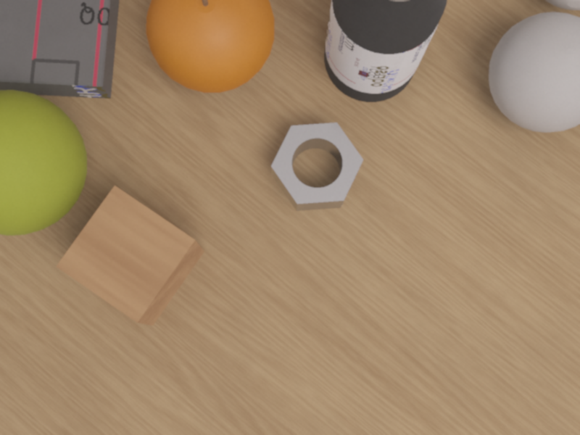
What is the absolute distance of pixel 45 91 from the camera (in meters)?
0.408

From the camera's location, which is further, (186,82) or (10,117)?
(186,82)

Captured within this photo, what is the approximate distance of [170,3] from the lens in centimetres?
36.7

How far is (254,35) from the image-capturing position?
0.372m

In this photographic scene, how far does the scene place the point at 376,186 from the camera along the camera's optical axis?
0.409 m

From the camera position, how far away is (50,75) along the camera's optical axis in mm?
395

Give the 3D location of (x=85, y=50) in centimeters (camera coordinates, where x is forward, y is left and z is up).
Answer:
(39.7, 10.0, 8.2)

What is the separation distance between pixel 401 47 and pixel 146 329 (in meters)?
0.180

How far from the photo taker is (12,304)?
0.398m

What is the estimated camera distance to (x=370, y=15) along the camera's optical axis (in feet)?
1.074

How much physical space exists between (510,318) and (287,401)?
117 millimetres

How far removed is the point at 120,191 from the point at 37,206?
0.036m

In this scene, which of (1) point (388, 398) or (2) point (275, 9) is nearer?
(1) point (388, 398)

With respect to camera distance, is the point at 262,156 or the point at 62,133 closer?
the point at 62,133

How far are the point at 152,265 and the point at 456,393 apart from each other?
0.521 ft

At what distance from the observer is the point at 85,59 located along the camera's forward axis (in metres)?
0.396

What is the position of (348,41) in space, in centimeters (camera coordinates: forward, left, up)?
(35.2, -2.5, 7.6)
